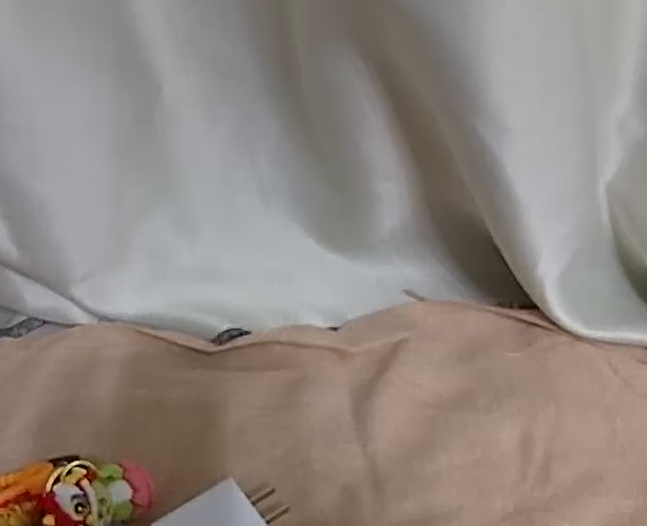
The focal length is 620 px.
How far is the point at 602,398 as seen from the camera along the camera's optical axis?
323 mm

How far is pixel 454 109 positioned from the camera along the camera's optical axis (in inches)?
10.37

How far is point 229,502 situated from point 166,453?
0.194 ft

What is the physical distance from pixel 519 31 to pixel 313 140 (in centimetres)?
13.6

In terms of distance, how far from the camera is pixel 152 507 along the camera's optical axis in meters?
0.276

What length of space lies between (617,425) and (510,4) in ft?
0.734

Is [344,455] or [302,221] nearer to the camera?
[344,455]

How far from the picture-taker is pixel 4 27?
25.1 cm

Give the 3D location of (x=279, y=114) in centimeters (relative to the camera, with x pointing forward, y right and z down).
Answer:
(33.3, -2.2, -8.2)

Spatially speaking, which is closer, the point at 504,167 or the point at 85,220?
the point at 504,167

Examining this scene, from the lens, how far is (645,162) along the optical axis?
311mm

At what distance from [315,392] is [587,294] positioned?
0.561 ft

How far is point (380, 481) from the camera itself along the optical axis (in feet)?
0.941

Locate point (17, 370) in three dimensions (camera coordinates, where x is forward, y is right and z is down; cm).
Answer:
(34.5, -18.7, 5.8)

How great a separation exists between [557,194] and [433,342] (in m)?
0.113

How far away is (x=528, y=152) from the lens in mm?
276

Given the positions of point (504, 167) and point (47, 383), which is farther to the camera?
point (47, 383)

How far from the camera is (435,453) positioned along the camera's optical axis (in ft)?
0.980

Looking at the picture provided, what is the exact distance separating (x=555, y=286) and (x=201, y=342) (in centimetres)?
20.4

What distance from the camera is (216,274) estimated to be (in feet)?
1.264

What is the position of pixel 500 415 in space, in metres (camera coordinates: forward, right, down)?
(0.316, 0.095, 0.077)
